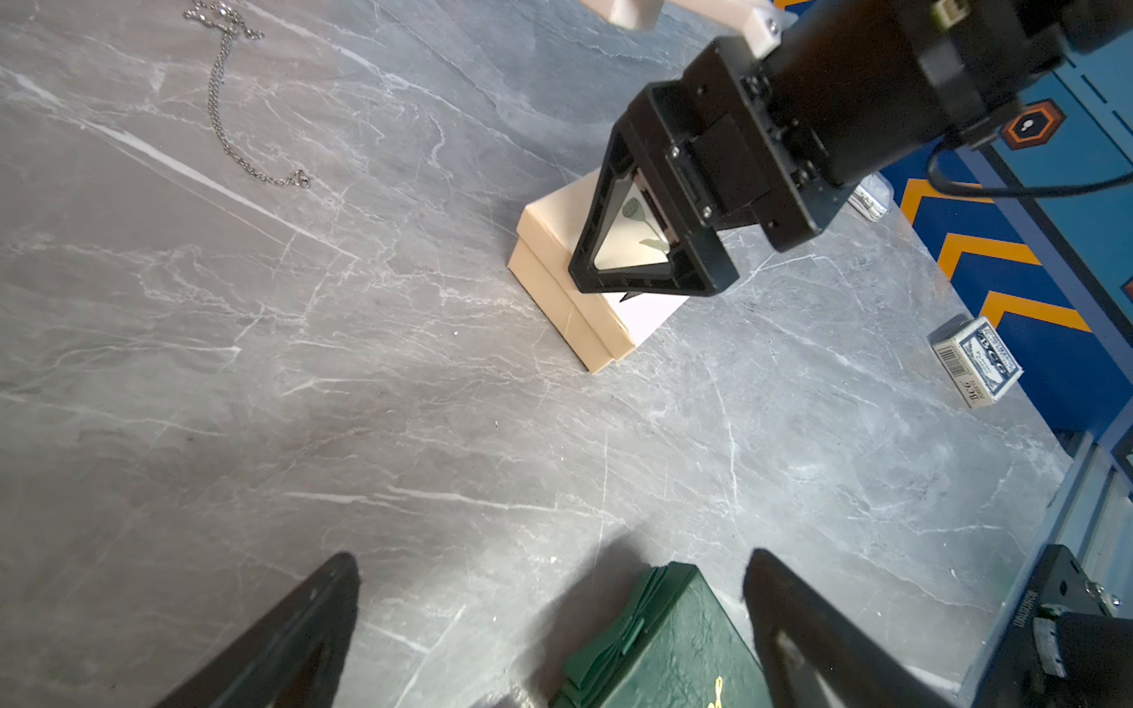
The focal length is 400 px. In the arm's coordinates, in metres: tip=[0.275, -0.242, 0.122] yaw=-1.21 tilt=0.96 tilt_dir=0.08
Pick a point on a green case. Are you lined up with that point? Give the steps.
Green case: at (655, 662)
Spot straight below the gripper: (468, 558)
Gap right in the picture ~ 0.074 m
Gap up in the picture ~ -0.036 m
Picture right, in the arm's axes = (cos(yaw), sin(yaw)) = (cos(-1.21), sin(-1.21)) = (0.353, -0.936)
Picture up, in the arm's axes = (-sin(yaw), cos(yaw)) = (0.936, 0.353)
Move = gap right * picture right + gap up * picture up = 0.074 * (0.353, -0.936) + (-0.036) * (0.936, 0.353) = (-0.008, -0.082) m
Target = tip + move = (0.275, -0.242) + (-0.008, -0.082) = (0.267, -0.324) m
Length of the move = sqrt((-0.008)**2 + (-0.082)**2) = 0.082 m
Lined up (within 0.02 m)? 0.082 >= 0.02, so no
